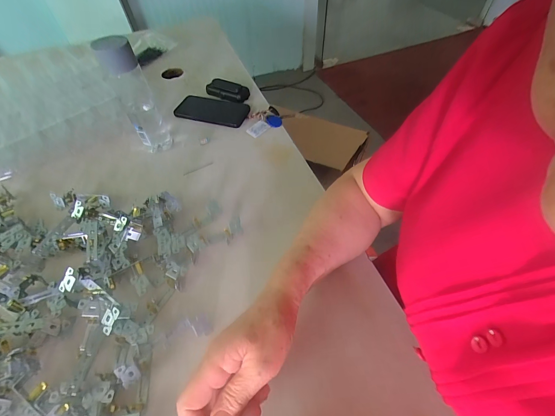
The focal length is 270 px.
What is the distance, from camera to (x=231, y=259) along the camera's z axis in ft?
1.335

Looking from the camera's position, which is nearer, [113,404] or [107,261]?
[113,404]

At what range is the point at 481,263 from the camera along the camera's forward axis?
0.707 feet

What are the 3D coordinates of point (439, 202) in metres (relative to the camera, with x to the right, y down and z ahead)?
(0.148, -0.005, 0.249)

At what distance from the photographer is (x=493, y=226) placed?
20.8 cm

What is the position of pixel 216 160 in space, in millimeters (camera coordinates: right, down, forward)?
(-119, -93, 533)

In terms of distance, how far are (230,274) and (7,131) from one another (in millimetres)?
534

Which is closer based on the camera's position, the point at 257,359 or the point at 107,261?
the point at 257,359

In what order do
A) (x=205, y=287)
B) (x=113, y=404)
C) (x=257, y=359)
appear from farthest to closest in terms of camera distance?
(x=205, y=287) > (x=113, y=404) > (x=257, y=359)

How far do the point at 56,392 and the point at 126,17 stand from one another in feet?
5.519

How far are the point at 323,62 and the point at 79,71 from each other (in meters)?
2.401

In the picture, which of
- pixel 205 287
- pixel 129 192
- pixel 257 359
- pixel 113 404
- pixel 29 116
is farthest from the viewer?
pixel 29 116

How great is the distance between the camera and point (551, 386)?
0.567 ft

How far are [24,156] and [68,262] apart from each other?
0.847 feet

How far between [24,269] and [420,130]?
56.7 cm

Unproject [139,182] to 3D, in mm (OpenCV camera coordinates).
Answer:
(-258, -47, 509)

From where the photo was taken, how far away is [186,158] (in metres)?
0.530

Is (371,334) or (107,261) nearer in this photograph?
(371,334)

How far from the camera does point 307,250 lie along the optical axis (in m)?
0.321

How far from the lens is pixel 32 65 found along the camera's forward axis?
650mm

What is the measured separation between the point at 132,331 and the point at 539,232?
1.333 feet

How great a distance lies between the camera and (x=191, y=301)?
0.370 meters

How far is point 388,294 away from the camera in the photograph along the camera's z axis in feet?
1.203
